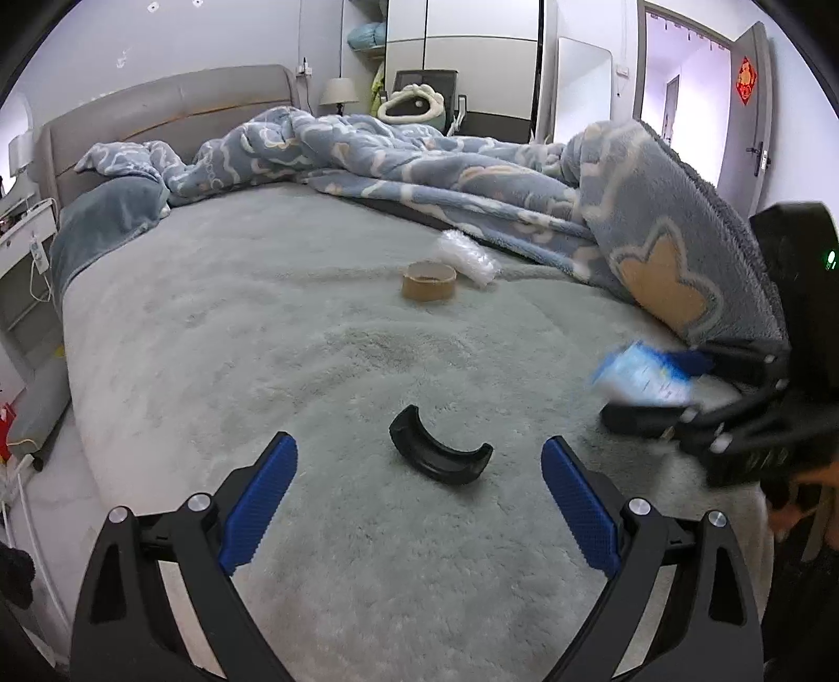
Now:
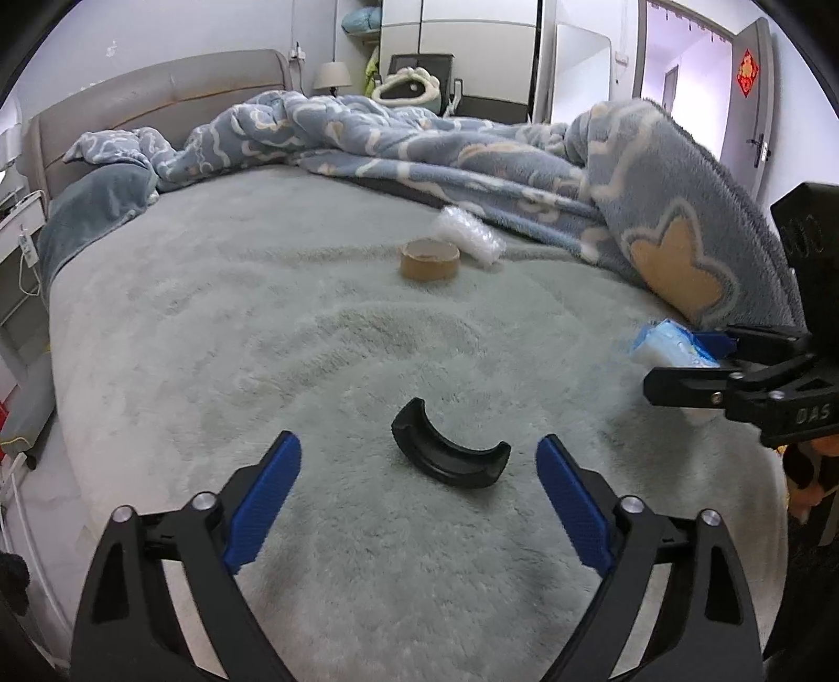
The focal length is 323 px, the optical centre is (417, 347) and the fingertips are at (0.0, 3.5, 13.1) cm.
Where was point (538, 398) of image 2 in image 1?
[522, 407]
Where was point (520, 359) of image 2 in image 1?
[509, 372]
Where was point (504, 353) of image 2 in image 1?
[494, 368]
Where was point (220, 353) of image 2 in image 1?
[238, 365]
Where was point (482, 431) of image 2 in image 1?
[470, 435]
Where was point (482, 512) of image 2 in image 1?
[467, 506]
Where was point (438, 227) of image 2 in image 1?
[437, 250]
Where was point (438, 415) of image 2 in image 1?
[431, 421]
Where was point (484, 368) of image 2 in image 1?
[475, 380]
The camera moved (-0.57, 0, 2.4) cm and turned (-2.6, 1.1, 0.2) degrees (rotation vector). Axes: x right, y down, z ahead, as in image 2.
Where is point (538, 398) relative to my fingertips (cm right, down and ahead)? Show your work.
Match in image 1: (522, 407)
Lens distortion: small
With the camera's turn undone = (522, 407) rotated by (2.6, -1.1, -0.2) degrees = (515, 391)
Shift in x = 515 - 538 = -23 px
Pixels from centre = 515 - 417 = 98 px
Depth = (focal length × move right - pixels from centre × move ahead) / shift = (323 × (-0.57) - 98 × 2.4) / (-23) = (-184.11 - 235.2) / (-23) = -419.31 / (-23) = 18.2 cm
Right of the camera ≈ 7.2 cm
Down from the camera ≈ 3.1 cm
Offset = (right, down, depth) - fingertips = (7.2, 3.1, 18.2) - (0.0, 3.5, 13.1) = (7.2, -0.4, 5.1) cm
Between the fingers? no
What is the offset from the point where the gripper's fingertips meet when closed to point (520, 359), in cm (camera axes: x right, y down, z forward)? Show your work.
Match in image 1: (509, 372)
Lens distortion: too large to triangulate
Estimated depth ≈ 19.8 cm
Right of the camera ≈ 6.6 cm
Down from the camera ≈ 0.7 cm
Offset = (right, down, depth) - fingertips = (6.6, 0.7, 19.8) - (0.0, 3.5, 13.1) = (6.6, -2.8, 6.7) cm
Between the fingers? no
